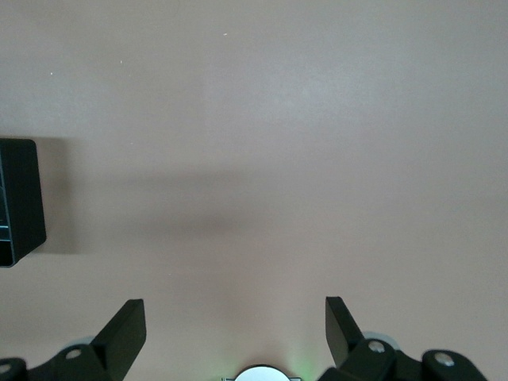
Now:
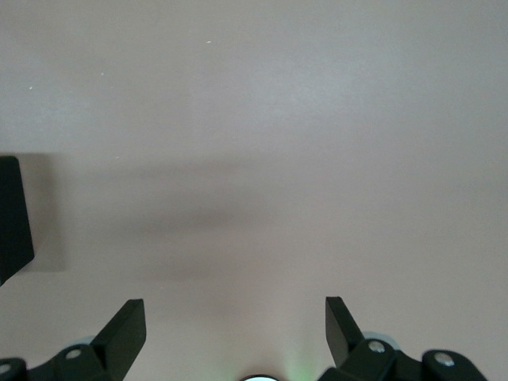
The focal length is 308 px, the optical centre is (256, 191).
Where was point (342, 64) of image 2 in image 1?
[354, 60]
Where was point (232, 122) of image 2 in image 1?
[244, 113]
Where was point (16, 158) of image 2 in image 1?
[33, 141]
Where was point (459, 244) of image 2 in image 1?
[464, 240]
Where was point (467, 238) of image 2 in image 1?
[472, 235]
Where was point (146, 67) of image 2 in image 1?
[163, 57]
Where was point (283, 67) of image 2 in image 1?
[296, 60]
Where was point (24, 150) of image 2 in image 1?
[41, 134]
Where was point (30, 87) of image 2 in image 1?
[51, 73]
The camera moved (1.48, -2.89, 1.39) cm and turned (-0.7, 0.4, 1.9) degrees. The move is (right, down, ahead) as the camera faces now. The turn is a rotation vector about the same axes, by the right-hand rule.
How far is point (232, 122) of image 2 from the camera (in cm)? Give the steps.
Same point in image 1: (244, 113)
Lens distortion: small
Without the rotation = (244, 113) rotated by (0.7, -0.4, -1.9) degrees = (239, 109)
Disparity in y = 109 - 122 = -13 px
Pixels from centre = 109 - 191 = -82 px
Depth = (focal length · move down - pixels from centre · move ahead) / disparity = (308 · (-2.89) - (-82) · 1.39) / (-13) = (-890.12 - (-113.98)) / (-13) = -776.14 / (-13) = 59.7 cm
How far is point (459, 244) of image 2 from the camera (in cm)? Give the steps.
Same point in image 1: (464, 240)
Lens distortion: small
Without the rotation = (464, 240) rotated by (0.7, -0.4, -1.9) degrees = (462, 229)
Disparity in y = 229 - 244 = -15 px
Pixels from centre = 229 - 191 = 38 px
Depth = (focal length · move down - pixels from centre · move ahead) / disparity = (308 · (-2.89) - 38 · 1.39) / (-15) = (-890.12 - 52.82) / (-15) = -942.94 / (-15) = 62.9 cm
